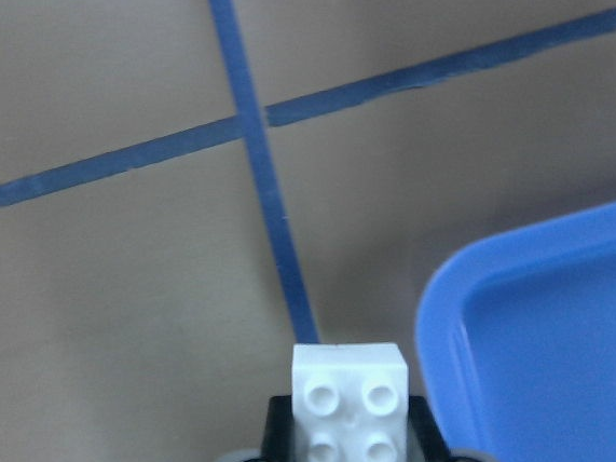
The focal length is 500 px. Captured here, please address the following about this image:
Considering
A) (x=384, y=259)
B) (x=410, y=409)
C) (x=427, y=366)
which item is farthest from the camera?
(x=384, y=259)

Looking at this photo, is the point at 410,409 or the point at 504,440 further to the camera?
the point at 504,440

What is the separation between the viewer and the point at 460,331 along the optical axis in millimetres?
205

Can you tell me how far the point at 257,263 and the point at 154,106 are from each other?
0.081m

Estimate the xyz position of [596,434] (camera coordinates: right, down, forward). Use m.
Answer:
(0.124, 0.087, 0.210)

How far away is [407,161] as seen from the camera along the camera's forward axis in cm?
21.3

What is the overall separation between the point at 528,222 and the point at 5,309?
0.233 meters

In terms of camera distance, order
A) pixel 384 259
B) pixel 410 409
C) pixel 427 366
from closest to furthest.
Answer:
pixel 410 409
pixel 427 366
pixel 384 259

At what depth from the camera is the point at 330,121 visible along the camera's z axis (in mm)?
214

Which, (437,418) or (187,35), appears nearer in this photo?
(437,418)

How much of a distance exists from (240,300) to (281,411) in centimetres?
8.1

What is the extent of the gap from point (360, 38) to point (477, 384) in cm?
15.5

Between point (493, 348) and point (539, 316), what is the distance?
2.4 cm

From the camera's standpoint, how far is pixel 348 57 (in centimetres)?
21.3

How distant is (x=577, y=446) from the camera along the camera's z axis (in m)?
0.211

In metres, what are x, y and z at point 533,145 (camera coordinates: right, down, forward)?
(0.096, -0.037, 0.212)

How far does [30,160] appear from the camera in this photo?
221 mm

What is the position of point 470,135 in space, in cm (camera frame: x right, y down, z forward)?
(6.9, -4.1, 21.2)

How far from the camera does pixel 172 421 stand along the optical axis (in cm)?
22.4

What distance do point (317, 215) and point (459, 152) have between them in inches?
2.59

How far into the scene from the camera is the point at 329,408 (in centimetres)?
14.2

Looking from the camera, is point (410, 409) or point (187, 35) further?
point (187, 35)

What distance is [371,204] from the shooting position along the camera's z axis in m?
0.214
